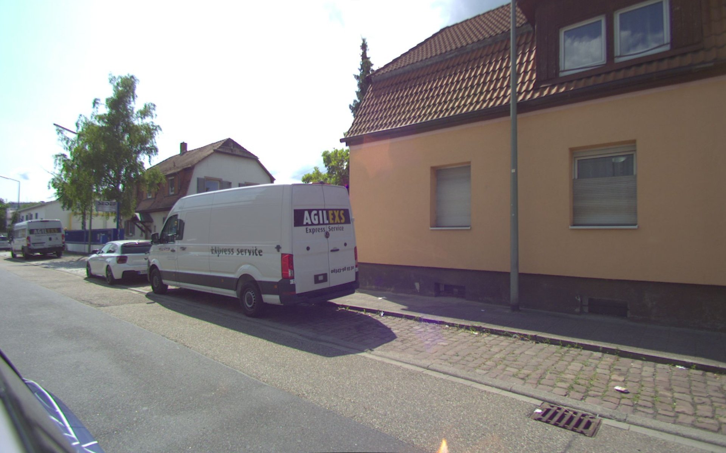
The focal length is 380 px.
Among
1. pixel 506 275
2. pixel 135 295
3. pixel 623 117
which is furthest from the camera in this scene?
pixel 135 295

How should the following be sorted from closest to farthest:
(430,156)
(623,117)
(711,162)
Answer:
(711,162) → (623,117) → (430,156)

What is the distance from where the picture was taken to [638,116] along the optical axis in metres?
6.37

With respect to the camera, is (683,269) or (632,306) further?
(632,306)

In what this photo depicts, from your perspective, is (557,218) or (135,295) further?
(135,295)

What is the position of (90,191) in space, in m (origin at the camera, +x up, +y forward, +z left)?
(2.32, 26.61, 18.83)

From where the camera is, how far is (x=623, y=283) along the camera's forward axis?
646 centimetres

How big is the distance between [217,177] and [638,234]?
29.0 metres

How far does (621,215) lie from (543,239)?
4.33ft

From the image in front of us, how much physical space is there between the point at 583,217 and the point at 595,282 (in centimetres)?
118

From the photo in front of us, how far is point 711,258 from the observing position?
5.73m

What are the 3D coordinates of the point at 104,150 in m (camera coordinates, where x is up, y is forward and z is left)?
(5.46, 28.28, 18.94)

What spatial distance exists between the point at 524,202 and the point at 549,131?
4.61ft

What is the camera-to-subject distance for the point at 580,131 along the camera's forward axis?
6.95m

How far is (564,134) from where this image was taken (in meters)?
7.11

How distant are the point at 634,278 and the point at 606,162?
218cm

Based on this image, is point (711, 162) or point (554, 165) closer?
point (711, 162)

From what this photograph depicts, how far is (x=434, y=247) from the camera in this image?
8839 millimetres

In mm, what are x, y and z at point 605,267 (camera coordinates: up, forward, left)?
(-713, 6589, -4335)

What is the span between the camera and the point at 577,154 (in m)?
7.22

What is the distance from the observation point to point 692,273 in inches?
230

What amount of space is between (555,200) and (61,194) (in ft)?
126

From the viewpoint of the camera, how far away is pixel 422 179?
908cm
